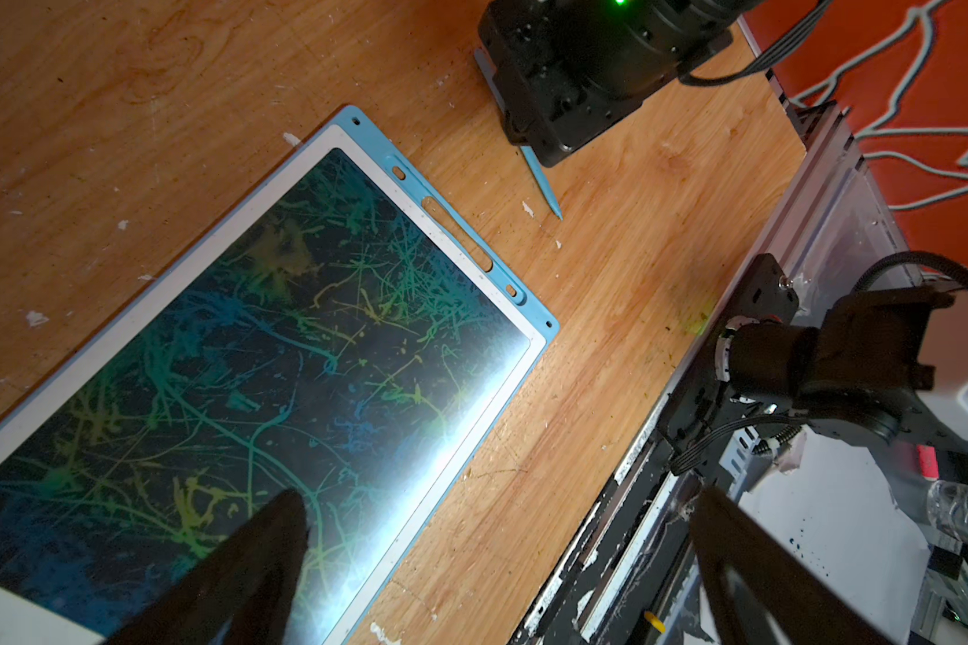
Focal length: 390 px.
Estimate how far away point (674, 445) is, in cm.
32.4
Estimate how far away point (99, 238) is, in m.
0.182
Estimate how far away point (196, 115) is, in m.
0.198
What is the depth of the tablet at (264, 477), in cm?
19.7
